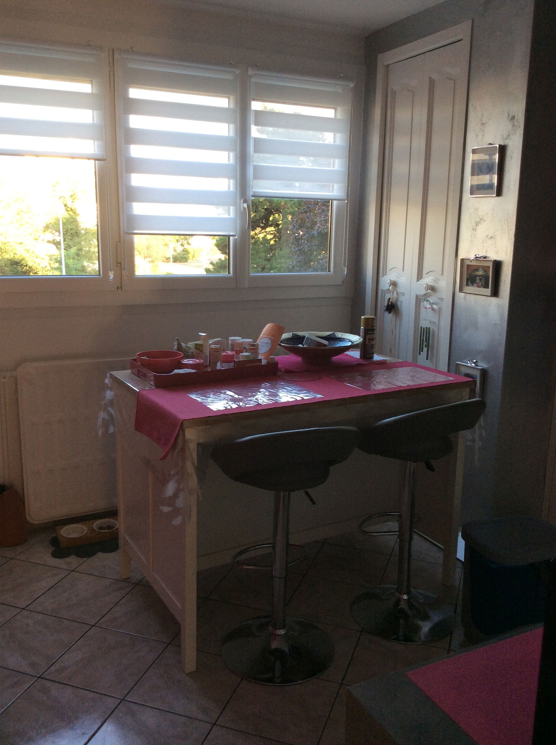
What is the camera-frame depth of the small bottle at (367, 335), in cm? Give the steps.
Opposite edges: (369, 315), (367, 360)
Actual size across the line of sight ≈ 21.4 cm
Size in the image = sqrt((369 - 367)^2 + (360 - 315)^2) = 45 px
Focal length ≈ 690 px
Depth = focal length * actual size / size in the image = 690 * 21.4 / 45 = 328.1 cm
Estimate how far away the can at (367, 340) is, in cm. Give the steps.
Opposite edges: (368, 315), (366, 360)
Actual size across the line of sight ≈ 21.3 cm
Size in the image = sqrt((368 - 366)^2 + (360 - 315)^2) = 45 px
Depth = focal length * actual size / size in the image = 690 * 21.3 / 45 = 326.6 cm
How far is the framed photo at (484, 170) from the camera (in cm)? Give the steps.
Opposite edges: (488, 144), (484, 196)
Actual size across the line of sight ≈ 21.8 cm
Size in the image = sqrt((488 - 484)^2 + (196 - 144)^2) = 52 px
Depth = focal length * actual size / size in the image = 690 * 21.8 / 52 = 289.3 cm
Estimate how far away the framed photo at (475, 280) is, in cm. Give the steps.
Opposite edges: (478, 258), (478, 295)
Actual size across the line of sight ≈ 15.7 cm
Size in the image = 295 - 258 = 37 px
Depth = focal length * actual size / size in the image = 690 * 15.7 / 37 = 292.8 cm
